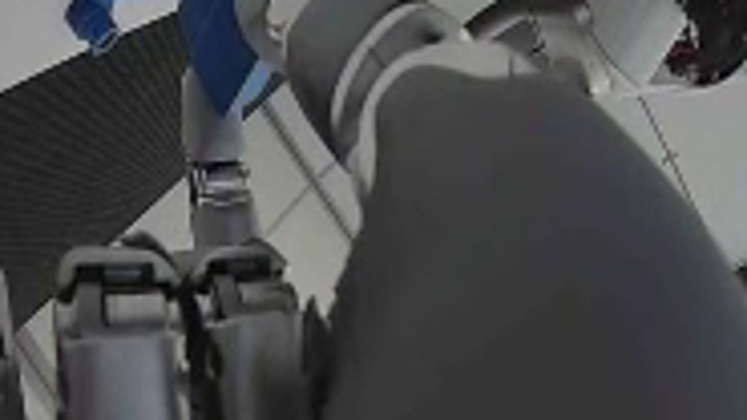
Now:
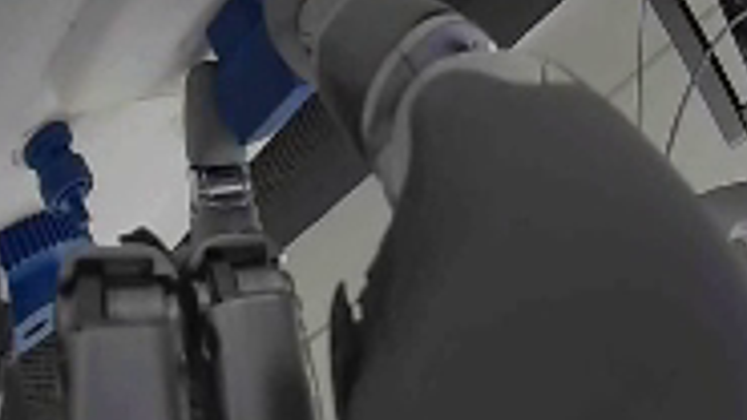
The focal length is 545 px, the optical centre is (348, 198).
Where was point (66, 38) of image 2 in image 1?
out of view
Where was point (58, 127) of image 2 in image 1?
out of view
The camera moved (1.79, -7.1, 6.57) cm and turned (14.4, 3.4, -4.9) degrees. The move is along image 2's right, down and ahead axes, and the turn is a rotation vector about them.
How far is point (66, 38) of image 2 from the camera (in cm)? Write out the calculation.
In image 1: out of view, so can't triangulate
Depth ≈ 10.8 cm
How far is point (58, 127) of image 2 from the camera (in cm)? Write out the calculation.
In image 1: out of view, so can't triangulate
Depth ≈ 13.2 cm
